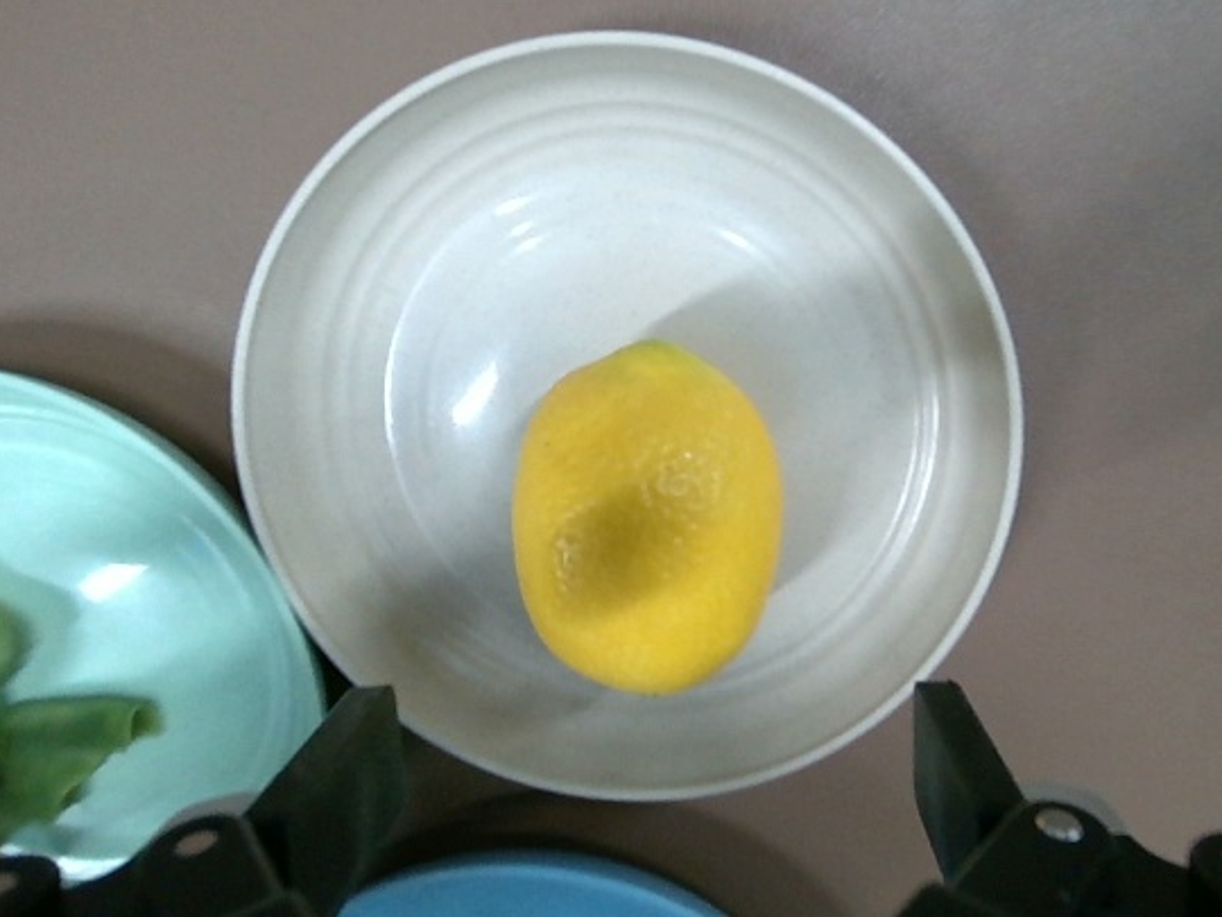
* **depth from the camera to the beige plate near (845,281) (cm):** 21.9
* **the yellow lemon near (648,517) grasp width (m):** 0.058
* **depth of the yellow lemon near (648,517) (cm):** 17.6
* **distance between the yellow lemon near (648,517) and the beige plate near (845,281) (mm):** 82
